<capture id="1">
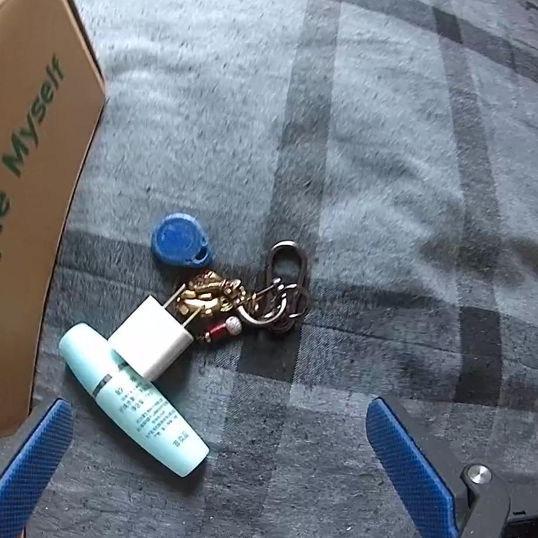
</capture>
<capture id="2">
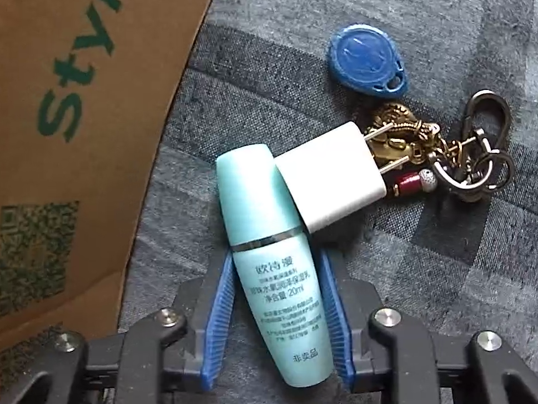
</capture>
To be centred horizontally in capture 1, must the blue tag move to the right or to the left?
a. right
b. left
a.
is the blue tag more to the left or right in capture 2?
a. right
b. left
a.
